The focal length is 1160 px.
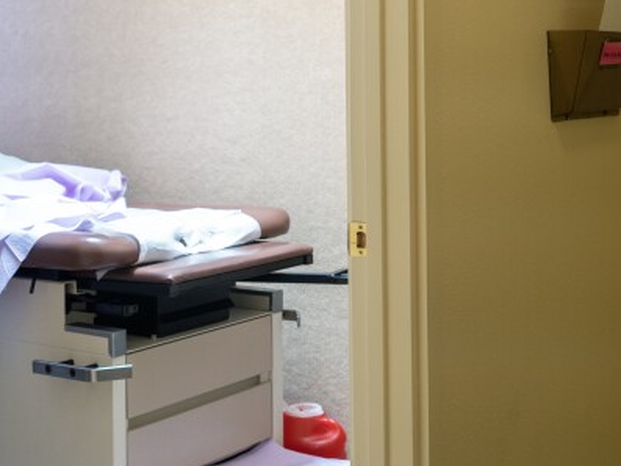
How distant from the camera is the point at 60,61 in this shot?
3.99 meters

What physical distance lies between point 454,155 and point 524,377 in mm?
513

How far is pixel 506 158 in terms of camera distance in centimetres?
214

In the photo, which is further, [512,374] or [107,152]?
[107,152]

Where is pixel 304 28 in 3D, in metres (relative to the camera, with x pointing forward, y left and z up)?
(3.42, 0.02, 0.60)

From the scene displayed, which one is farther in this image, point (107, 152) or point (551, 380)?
point (107, 152)

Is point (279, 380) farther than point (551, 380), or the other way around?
point (279, 380)

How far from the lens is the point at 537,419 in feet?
7.53

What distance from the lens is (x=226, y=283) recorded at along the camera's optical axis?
9.24 ft

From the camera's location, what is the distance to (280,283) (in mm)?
3500

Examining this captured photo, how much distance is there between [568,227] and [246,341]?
3.20ft

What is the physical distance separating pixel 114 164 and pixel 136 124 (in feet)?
0.55

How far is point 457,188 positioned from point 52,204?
1319 millimetres

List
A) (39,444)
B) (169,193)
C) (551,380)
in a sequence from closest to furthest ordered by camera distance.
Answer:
1. (551,380)
2. (39,444)
3. (169,193)

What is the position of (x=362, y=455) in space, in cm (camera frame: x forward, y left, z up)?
(199, -9, -38)

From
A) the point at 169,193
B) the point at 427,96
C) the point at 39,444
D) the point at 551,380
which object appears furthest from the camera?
the point at 169,193

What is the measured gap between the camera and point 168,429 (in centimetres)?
281

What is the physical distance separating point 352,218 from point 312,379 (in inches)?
62.6

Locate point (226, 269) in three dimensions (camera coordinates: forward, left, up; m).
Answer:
(2.76, 0.20, -0.09)

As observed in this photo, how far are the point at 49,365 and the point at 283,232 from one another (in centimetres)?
74

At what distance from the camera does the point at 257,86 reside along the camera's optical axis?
3532mm

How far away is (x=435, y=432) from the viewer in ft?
6.43

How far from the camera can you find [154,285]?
104 inches
